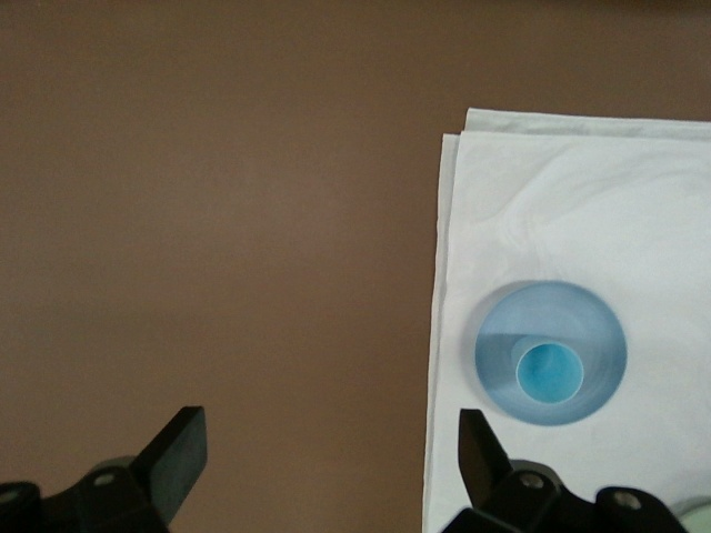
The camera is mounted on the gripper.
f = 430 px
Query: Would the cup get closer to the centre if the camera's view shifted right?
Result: yes
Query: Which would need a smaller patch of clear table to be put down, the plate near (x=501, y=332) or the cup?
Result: the cup
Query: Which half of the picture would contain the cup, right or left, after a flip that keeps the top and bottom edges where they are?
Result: left
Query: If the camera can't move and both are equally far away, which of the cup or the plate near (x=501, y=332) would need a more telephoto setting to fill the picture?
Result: the cup
